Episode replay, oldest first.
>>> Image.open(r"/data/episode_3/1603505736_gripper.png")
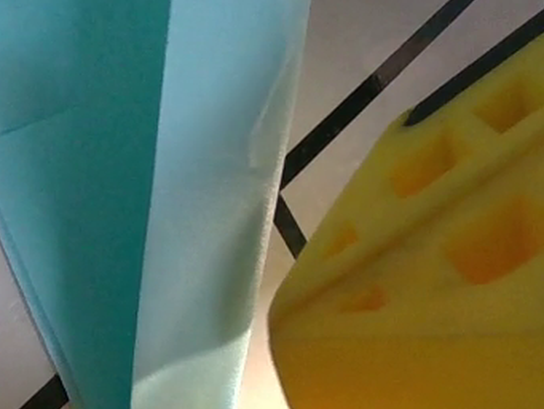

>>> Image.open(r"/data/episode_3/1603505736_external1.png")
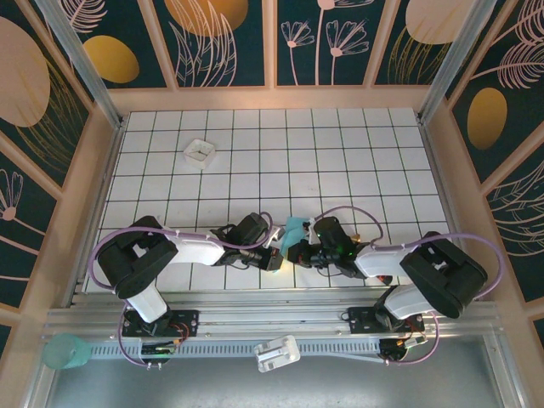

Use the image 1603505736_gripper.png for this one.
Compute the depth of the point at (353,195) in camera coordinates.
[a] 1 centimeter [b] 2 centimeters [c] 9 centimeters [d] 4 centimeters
[c] 9 centimeters
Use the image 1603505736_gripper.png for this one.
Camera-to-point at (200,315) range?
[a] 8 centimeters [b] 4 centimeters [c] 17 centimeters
[a] 8 centimeters
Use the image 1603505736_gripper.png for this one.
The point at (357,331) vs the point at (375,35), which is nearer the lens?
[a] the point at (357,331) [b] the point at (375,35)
[a] the point at (357,331)
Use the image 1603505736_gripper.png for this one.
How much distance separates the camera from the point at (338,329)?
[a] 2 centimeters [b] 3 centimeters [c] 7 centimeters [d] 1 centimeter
[c] 7 centimeters
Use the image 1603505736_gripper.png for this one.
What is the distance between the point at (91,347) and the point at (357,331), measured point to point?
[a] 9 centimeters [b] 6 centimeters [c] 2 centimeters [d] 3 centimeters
[d] 3 centimeters
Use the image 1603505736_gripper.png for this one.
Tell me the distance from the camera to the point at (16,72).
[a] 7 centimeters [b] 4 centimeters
[a] 7 centimeters
